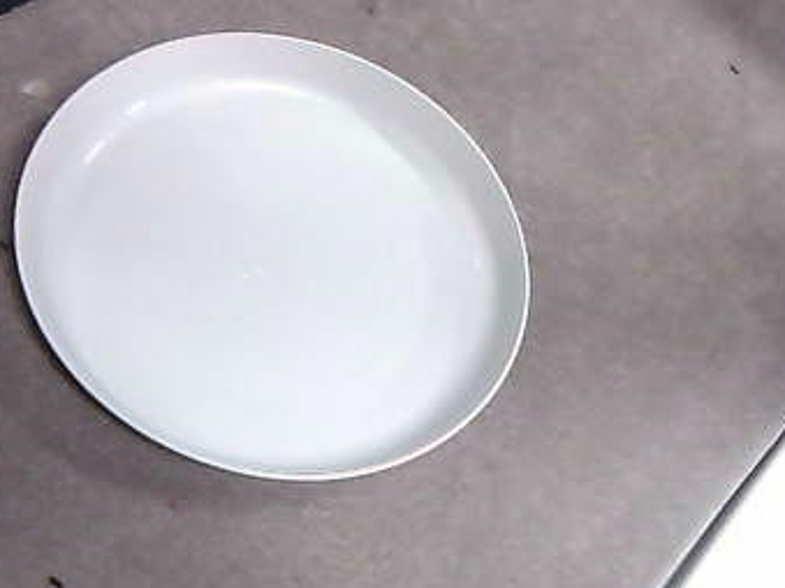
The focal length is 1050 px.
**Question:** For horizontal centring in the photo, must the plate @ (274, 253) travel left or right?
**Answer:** right

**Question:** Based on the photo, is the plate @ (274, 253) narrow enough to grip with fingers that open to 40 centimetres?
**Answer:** yes

